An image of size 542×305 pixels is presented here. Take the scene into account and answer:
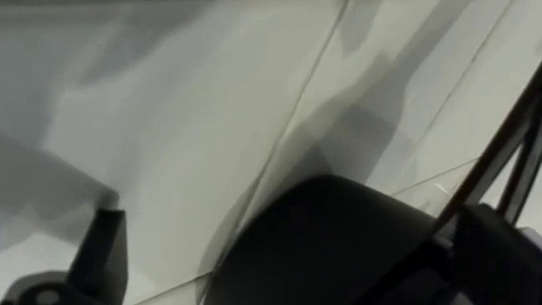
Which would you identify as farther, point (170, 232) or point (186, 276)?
point (186, 276)

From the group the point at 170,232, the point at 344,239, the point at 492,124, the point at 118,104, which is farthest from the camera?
the point at 492,124

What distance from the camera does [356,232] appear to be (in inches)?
8.12

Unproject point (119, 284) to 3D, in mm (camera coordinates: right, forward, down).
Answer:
(-34, 136, 30)

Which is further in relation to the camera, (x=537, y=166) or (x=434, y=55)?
(x=434, y=55)

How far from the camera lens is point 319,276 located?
0.198 metres

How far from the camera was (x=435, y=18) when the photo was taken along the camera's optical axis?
21.6 cm

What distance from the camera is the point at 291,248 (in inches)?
8.21

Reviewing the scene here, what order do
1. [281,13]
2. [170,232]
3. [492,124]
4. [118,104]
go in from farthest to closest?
1. [492,124]
2. [170,232]
3. [281,13]
4. [118,104]

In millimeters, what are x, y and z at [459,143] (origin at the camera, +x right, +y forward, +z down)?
(95, 336, -5)

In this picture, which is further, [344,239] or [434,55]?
[434,55]

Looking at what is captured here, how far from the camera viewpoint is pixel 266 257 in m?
0.210

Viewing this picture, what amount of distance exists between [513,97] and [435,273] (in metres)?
0.184

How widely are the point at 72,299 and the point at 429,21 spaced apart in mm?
156

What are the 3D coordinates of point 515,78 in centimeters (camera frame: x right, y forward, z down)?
(11.9, 32.8, -3.7)

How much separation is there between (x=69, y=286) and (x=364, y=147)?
159mm

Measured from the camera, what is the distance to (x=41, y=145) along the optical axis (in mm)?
122

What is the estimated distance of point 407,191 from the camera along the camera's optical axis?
0.330 meters

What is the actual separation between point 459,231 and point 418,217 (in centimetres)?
5.0

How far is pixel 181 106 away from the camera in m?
0.147

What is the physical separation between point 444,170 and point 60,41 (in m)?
0.279

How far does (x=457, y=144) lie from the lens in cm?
33.3

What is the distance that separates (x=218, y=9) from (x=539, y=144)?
4.66 inches
